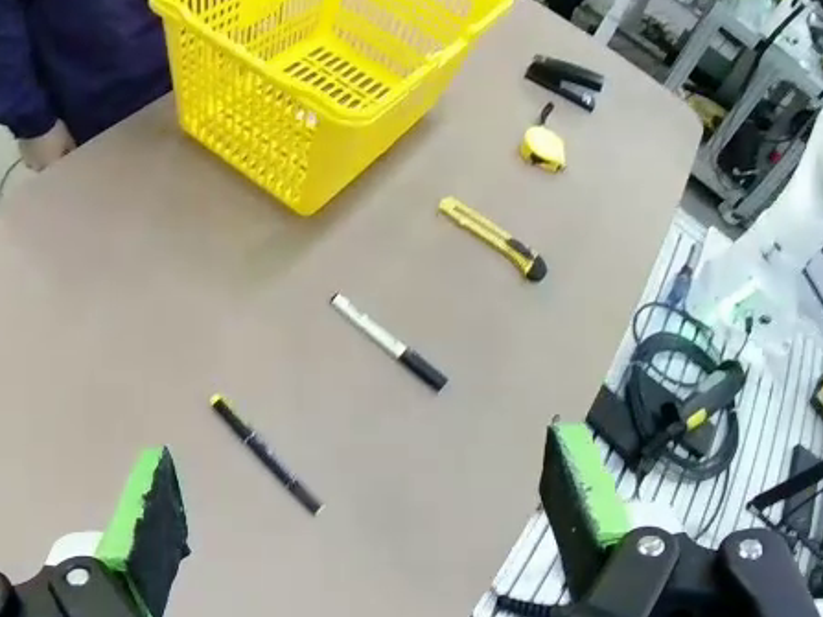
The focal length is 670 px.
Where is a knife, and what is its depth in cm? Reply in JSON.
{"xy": [492, 234], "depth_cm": 74.1}
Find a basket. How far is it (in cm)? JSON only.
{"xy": [328, 41], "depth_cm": 88.3}
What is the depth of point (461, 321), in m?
0.671
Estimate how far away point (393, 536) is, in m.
0.524
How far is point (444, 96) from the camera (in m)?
0.885
